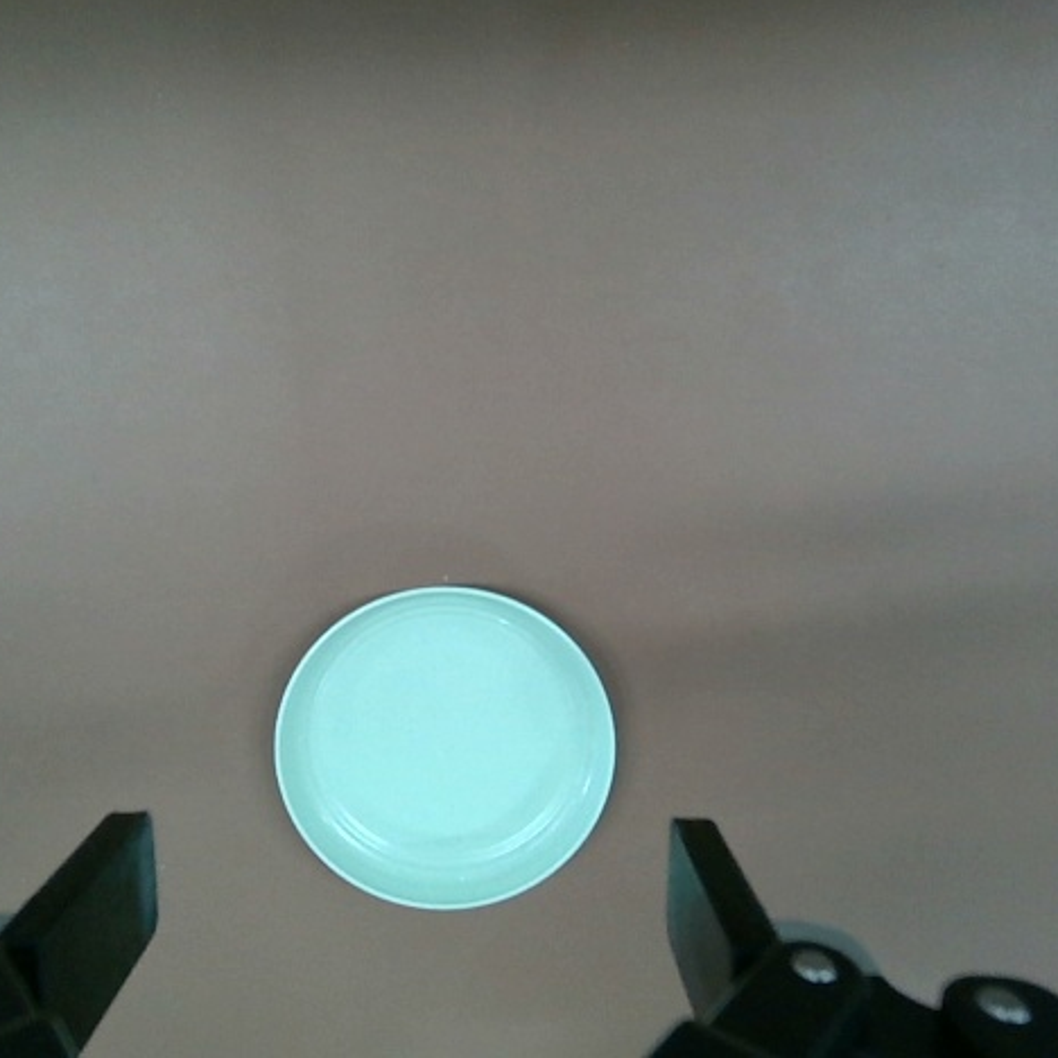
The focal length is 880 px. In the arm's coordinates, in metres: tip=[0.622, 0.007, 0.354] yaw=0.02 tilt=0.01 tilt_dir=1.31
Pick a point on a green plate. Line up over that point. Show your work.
Green plate: pixel (446, 744)
Going straight down, the gripper lands at: (453, 554)
Gap right in the picture ≈ -0.005 m
Gap up in the picture ≈ -0.117 m
Picture right, in the arm's axes = (cos(yaw), sin(yaw)) = (cos(0.02), sin(0.02)) = (1.000, 0.020)
Picture up, in the arm's axes = (-sin(yaw), cos(yaw)) = (-0.020, 1.000)
Move = gap right · picture right + gap up · picture up = -0.005 · (1.000, 0.020) + (-0.117) · (-0.020, 1.000) = (-0.003, -0.117) m
New position = tip + move = (0.622, 0.007) + (-0.003, -0.117) = (0.619, -0.110) m
Distance to move = √((-0.003)² + (-0.117)²) = 0.117 m
Lined up before the move (within 0.02 m)? 0.117 ≥ 0.02, so no
